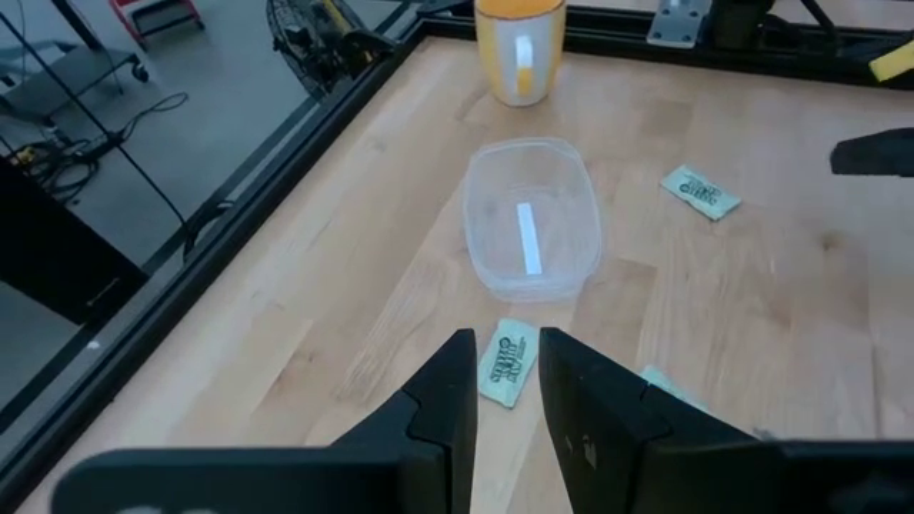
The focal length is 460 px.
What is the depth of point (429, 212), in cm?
41.9
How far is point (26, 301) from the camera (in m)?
1.532
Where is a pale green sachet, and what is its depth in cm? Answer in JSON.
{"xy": [509, 357], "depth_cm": 32.4}
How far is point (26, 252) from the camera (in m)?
1.242
